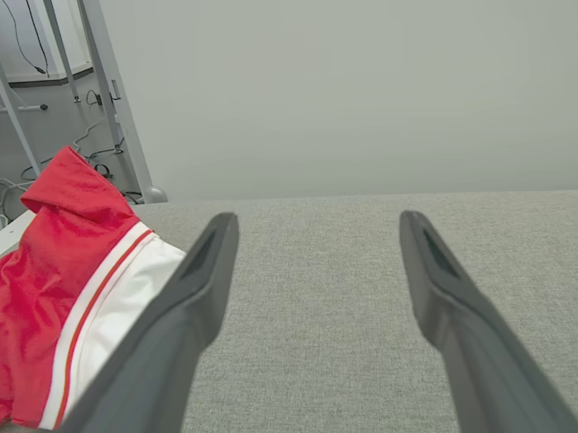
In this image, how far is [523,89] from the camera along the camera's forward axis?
1.880 feet

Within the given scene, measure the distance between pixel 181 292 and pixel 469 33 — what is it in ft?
1.992

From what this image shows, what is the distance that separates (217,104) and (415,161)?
347mm

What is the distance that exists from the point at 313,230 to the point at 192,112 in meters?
0.394

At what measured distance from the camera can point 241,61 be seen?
626mm

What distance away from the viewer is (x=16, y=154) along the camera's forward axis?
174.0cm

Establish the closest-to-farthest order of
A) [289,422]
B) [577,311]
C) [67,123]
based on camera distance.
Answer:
[289,422], [577,311], [67,123]

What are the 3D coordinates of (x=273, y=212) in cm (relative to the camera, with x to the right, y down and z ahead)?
(-1.7, -0.4, 45.5)

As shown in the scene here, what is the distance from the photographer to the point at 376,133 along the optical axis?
654 millimetres

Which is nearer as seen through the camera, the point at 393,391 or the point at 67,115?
the point at 393,391

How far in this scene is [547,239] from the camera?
0.360 meters

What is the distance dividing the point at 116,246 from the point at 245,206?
189 millimetres

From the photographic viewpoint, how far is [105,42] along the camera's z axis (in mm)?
647

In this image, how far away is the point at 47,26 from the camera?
235.1 cm

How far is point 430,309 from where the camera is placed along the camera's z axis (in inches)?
3.25

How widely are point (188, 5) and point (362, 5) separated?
25.8 centimetres

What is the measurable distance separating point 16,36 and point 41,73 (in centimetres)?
24.4

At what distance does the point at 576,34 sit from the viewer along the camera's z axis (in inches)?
20.44

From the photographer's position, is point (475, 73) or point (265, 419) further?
point (475, 73)

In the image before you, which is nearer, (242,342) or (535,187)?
(242,342)

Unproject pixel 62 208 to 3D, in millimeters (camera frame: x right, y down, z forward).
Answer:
(-177, -6, 317)

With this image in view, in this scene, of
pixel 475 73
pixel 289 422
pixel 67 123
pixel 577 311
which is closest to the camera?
pixel 289 422

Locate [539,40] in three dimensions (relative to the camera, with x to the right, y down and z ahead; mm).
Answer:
(350, -247, 533)
